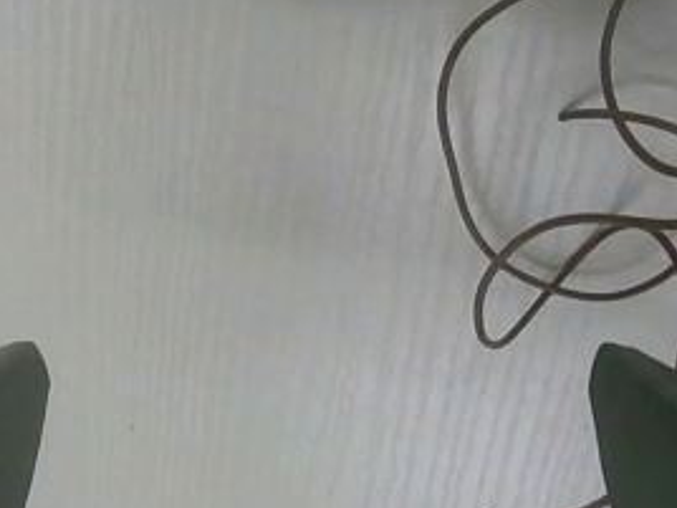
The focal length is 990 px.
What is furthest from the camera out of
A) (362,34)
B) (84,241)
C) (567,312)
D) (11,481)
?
(84,241)

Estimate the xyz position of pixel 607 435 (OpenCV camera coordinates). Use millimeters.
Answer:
(39, 27, 145)

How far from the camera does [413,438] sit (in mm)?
255

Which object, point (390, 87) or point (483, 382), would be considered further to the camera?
point (483, 382)

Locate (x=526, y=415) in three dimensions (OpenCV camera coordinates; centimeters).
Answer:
(4.6, 4.0, 24.3)

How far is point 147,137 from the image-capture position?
0.230 m

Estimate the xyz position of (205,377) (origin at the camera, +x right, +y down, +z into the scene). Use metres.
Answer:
(-0.035, 0.033, 0.261)

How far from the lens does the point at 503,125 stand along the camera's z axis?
0.209m

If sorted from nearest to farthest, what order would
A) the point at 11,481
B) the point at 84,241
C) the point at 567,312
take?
1. the point at 11,481
2. the point at 567,312
3. the point at 84,241

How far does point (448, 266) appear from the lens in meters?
0.228

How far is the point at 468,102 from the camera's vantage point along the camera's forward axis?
0.208 metres

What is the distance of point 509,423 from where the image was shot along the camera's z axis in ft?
0.805

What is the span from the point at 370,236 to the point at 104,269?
0.071 m

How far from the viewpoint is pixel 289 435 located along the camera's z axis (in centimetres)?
26.4

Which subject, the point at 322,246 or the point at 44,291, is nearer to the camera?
the point at 322,246

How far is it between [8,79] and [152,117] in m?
0.036

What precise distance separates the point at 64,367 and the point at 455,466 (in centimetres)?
11.0

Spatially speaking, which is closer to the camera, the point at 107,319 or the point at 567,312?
the point at 567,312

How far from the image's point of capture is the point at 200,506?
28.5cm

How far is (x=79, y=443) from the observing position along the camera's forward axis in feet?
0.930

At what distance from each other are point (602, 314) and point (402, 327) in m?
0.047

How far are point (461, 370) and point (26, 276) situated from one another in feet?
0.379

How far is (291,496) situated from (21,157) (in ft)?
0.384
